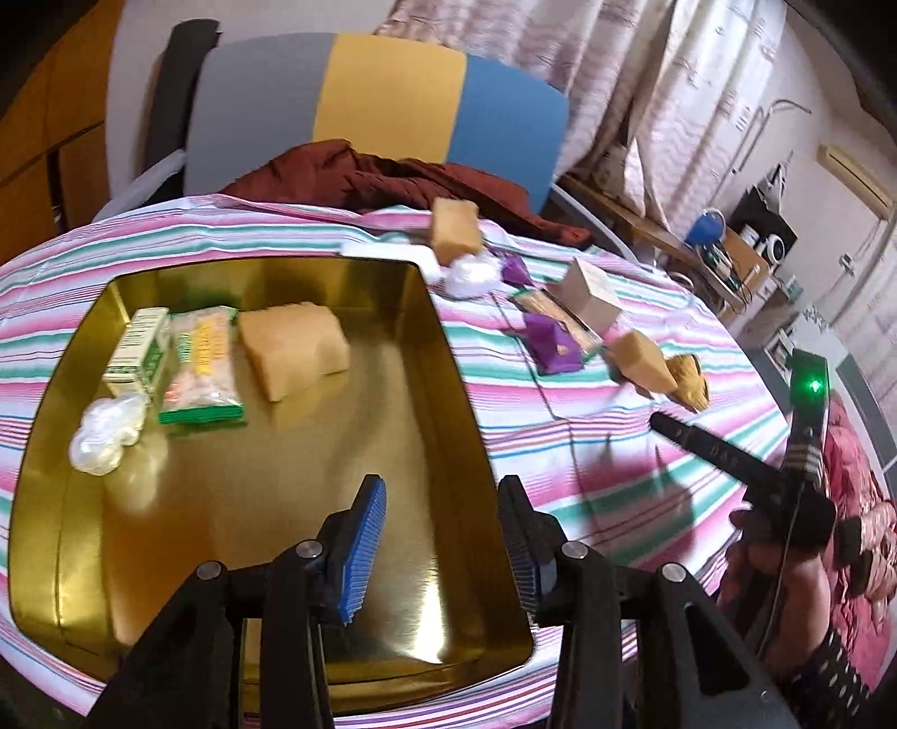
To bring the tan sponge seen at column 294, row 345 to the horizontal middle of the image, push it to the right.
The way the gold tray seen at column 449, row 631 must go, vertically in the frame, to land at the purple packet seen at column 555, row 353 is up.
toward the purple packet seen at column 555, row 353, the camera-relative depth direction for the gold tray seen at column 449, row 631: farther
